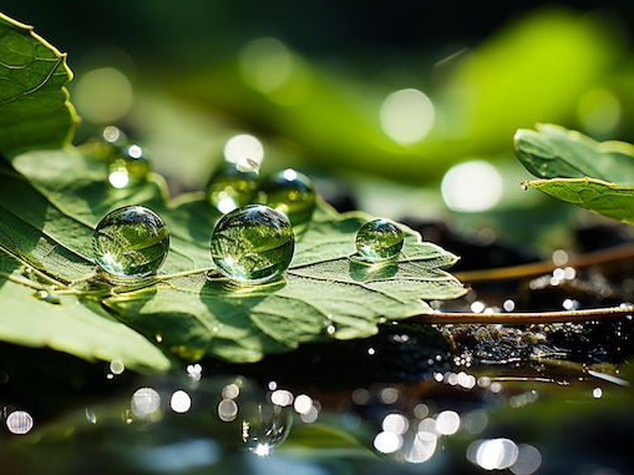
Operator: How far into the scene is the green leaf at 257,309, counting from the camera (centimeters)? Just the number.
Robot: 8.7
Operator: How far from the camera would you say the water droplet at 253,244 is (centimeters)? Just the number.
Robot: 9.1
